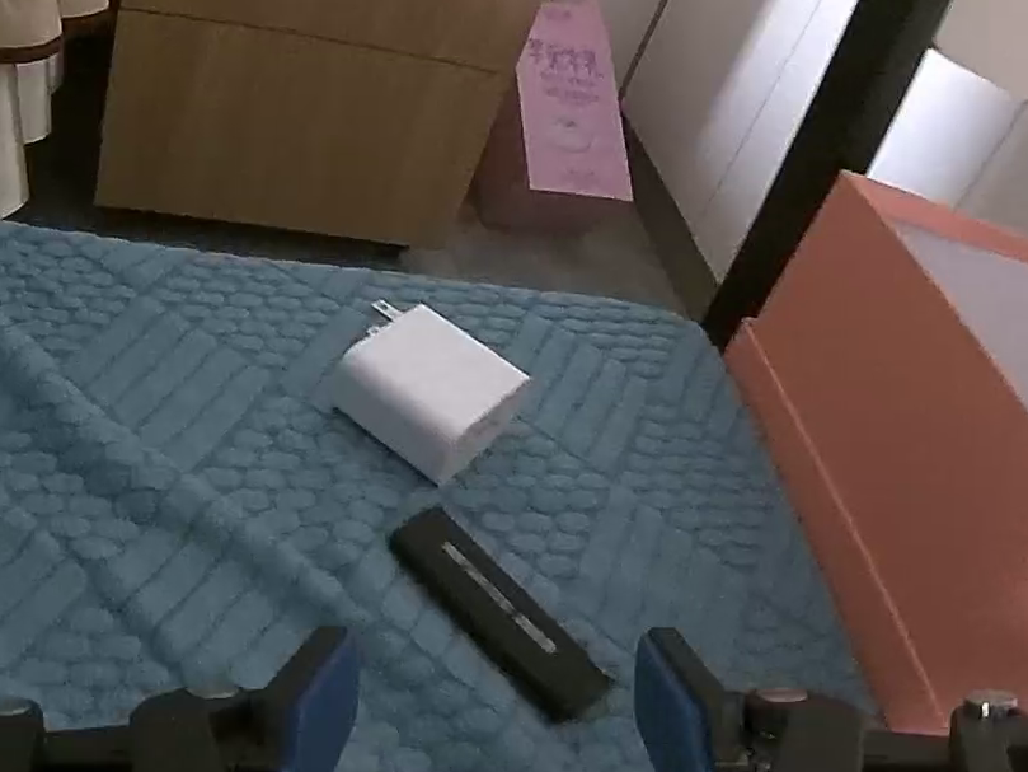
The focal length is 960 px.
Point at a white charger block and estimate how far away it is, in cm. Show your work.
Location: (432, 389)
Opposite edges: (384, 446), (464, 331)
Apparent size = sqrt((464 - 384)^2 + (446 - 331)^2) = 140 px
True size ≈ 5.2 cm
Distance from the camera = focal length * true size / apparent size = 960 * 5.2 / 140 = 35.7 cm
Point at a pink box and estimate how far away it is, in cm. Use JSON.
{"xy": [947, 520], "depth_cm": 30.6}
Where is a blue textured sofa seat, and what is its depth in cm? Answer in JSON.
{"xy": [146, 495], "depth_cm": 29.0}
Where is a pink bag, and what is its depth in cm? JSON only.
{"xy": [566, 113], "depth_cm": 119.0}
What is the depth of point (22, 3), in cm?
53.6
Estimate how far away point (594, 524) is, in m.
0.346
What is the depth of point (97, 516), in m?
0.283
